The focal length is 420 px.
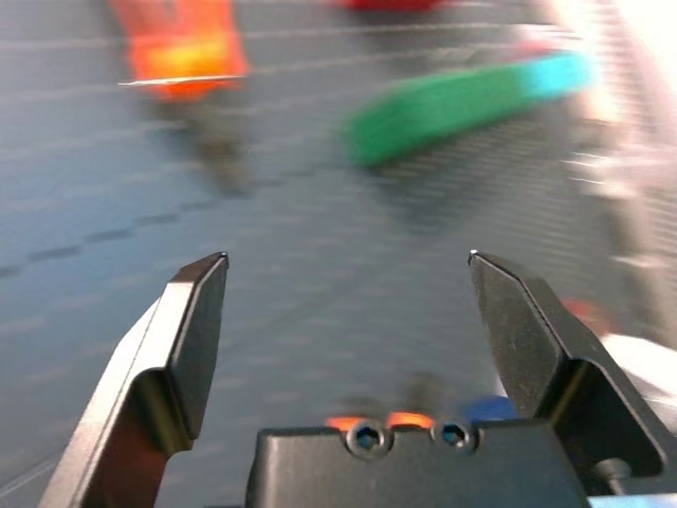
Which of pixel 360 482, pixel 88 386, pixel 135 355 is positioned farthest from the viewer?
pixel 88 386

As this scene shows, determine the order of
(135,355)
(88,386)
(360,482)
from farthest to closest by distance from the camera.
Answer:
(88,386) > (135,355) > (360,482)

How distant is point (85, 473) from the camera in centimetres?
6.3

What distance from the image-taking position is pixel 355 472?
54 mm

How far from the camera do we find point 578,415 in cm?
8.3

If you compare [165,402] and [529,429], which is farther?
[165,402]

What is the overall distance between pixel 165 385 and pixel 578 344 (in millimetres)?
84

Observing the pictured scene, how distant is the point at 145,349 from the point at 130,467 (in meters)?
0.022

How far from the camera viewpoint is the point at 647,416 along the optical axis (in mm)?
69

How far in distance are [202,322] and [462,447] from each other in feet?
0.226

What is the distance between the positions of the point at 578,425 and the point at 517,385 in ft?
0.057

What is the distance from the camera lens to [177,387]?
86 mm

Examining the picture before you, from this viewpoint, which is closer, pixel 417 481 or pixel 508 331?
pixel 417 481

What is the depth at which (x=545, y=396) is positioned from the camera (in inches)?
3.41

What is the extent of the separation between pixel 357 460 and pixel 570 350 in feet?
0.167

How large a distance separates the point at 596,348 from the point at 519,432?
0.034 meters

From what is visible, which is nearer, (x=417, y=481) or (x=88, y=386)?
(x=417, y=481)

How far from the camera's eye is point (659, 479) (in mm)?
62

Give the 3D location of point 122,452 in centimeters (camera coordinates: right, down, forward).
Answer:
(-3.8, 3.5, 7.3)

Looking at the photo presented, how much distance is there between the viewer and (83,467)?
0.064 m

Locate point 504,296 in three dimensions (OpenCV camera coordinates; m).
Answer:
(0.044, 0.011, 0.110)

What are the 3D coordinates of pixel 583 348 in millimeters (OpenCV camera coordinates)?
(49, 18, 82)

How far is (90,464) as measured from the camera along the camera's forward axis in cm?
6.5
